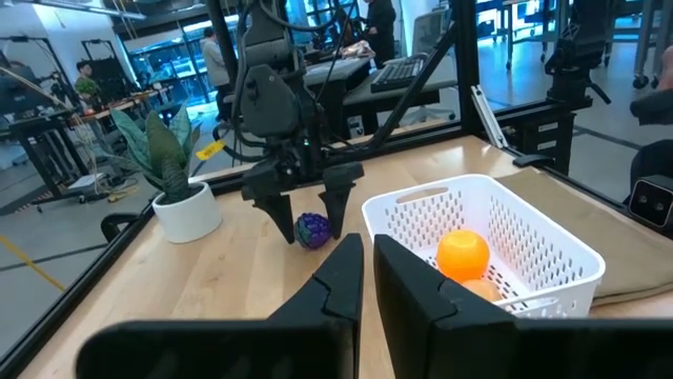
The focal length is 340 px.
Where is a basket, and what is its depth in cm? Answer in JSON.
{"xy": [545, 270], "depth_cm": 29.8}
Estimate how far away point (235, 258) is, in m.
0.503
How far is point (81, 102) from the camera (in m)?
3.581
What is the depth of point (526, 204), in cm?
31.7
